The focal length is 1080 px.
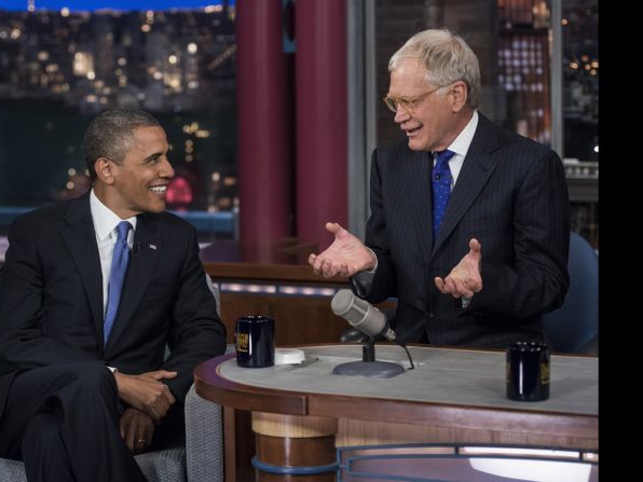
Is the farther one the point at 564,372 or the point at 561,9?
the point at 561,9

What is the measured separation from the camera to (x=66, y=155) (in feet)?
38.4

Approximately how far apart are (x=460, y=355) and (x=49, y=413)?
0.89 meters

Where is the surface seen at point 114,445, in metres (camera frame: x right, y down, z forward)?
(-0.43, 0.42, 2.21)

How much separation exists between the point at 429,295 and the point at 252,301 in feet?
5.88

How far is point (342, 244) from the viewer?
234 centimetres

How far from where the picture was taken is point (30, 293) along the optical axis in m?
2.53

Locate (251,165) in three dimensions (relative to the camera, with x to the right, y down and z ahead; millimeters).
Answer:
(-339, -369, 5257)

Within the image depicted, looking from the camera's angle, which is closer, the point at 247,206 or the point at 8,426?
the point at 8,426

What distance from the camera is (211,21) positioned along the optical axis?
10.1m

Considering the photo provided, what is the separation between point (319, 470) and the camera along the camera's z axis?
76.7 inches

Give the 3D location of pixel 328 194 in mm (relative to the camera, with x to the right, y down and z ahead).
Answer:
(33, -221, 5141)

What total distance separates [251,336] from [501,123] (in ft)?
12.8

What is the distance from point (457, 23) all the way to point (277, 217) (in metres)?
1.32

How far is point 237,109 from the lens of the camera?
5.30 m

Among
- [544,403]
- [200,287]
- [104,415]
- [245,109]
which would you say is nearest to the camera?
[544,403]

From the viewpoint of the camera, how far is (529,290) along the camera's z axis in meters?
2.32

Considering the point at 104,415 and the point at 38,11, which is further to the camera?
the point at 38,11

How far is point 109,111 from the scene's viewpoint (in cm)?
269

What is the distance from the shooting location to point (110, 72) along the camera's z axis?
36.0ft

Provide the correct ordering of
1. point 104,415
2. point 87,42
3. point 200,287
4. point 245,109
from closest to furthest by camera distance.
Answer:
point 104,415 → point 200,287 → point 245,109 → point 87,42

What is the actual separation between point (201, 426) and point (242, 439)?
0.09m

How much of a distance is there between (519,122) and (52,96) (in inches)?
272
